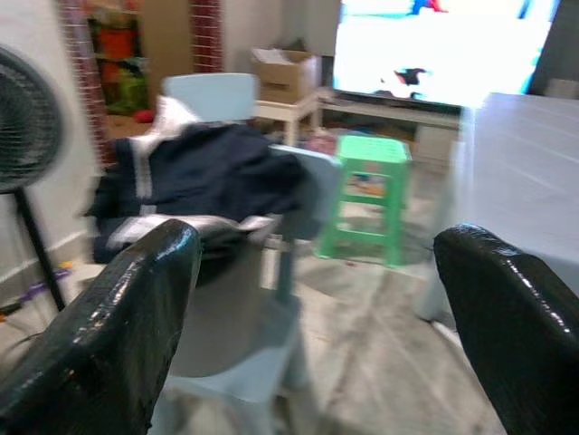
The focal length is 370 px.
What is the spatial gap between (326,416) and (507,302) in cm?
96.9

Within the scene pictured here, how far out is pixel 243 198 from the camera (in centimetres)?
58.7

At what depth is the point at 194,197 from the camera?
579 mm

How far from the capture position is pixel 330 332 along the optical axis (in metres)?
1.14

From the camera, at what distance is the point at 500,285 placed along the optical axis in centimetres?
7.3

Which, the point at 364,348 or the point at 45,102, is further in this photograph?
the point at 364,348

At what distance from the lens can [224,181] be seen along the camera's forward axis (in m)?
0.59

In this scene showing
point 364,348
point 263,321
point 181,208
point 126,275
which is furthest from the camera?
point 364,348

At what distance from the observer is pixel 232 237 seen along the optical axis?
1.654ft

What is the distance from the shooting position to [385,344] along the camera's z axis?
110.4 centimetres

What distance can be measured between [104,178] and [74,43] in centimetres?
86.0

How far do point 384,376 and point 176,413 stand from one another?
1.805ft

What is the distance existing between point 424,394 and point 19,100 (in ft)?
3.68

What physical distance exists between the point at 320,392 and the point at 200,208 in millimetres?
659

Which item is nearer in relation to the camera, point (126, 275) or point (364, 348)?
point (126, 275)

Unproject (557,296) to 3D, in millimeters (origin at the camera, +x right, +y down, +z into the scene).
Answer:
(47, 15, 64)

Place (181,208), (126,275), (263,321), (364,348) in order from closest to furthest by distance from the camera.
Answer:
1. (126,275)
2. (181,208)
3. (263,321)
4. (364,348)

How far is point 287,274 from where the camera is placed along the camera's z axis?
0.82m

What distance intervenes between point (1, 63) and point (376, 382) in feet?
3.54

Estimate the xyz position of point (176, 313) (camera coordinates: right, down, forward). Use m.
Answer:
(-0.027, 0.024, 0.088)

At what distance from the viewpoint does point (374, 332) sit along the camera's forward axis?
114.3 centimetres

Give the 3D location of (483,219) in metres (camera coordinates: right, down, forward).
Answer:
(0.171, 0.006, 0.324)

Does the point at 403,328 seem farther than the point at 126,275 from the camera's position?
Yes
